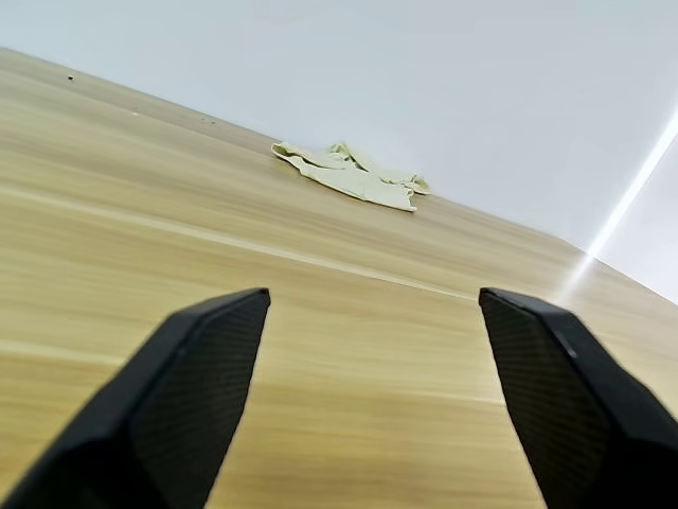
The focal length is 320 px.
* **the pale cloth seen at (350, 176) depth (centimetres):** 55.2
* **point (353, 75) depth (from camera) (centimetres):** 55.6
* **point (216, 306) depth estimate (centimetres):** 7.2
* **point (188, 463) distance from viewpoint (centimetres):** 6.0
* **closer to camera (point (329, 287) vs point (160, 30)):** point (329, 287)
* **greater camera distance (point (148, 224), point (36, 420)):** point (148, 224)
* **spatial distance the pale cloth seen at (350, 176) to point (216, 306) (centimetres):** 51.2
